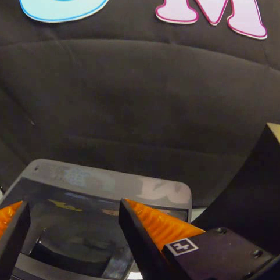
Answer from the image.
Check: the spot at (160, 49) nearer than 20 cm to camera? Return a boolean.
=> false
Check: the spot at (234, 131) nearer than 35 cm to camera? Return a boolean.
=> false
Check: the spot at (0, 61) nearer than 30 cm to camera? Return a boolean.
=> false
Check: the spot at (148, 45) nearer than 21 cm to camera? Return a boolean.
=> false
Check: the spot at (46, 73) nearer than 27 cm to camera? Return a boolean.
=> false
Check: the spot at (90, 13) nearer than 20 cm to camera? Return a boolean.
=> false
